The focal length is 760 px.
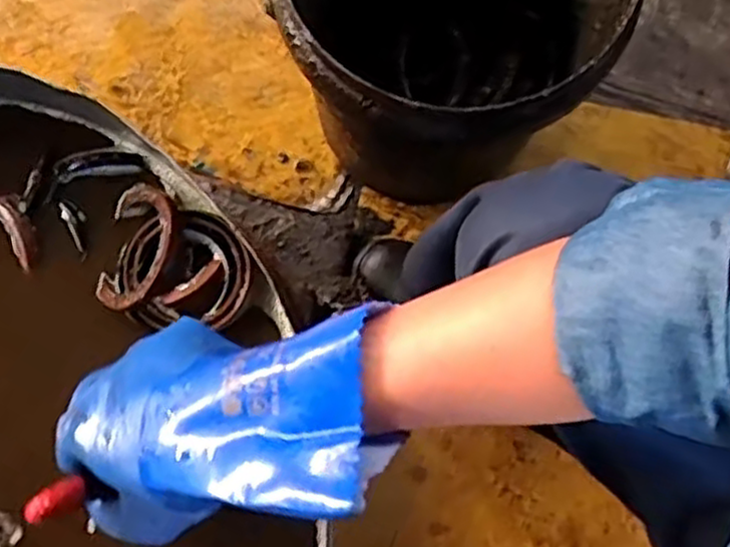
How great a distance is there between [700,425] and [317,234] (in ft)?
1.691

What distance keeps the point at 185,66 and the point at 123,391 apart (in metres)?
0.554

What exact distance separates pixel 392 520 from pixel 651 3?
63.2 centimetres

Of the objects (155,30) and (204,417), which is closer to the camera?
(204,417)

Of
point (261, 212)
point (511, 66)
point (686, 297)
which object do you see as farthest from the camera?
point (261, 212)

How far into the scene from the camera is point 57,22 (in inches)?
33.87

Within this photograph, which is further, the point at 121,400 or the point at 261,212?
the point at 261,212

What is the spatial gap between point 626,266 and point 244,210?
535 mm

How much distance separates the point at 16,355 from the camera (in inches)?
20.48

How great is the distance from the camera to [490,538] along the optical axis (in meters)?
0.801

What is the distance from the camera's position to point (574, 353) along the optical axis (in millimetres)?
332

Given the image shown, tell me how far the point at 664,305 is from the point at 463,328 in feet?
0.284

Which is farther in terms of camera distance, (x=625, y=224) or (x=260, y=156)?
(x=260, y=156)

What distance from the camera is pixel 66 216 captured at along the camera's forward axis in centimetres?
54.1

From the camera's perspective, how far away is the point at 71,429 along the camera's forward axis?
0.387 metres

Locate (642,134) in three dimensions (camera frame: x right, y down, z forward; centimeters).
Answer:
(30.9, -15.6, 83.0)

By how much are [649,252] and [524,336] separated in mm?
64

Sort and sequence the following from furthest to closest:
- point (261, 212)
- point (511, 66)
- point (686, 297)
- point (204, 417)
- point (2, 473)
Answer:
point (261, 212) → point (511, 66) → point (2, 473) → point (204, 417) → point (686, 297)

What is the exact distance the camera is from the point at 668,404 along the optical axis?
326mm

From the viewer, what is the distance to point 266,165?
32.65 inches

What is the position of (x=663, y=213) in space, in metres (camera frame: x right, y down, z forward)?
(0.129, -0.026, 0.326)

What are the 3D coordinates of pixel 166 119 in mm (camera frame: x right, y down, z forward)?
(-223, -174, 838)

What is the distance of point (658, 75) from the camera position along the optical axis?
0.836 metres
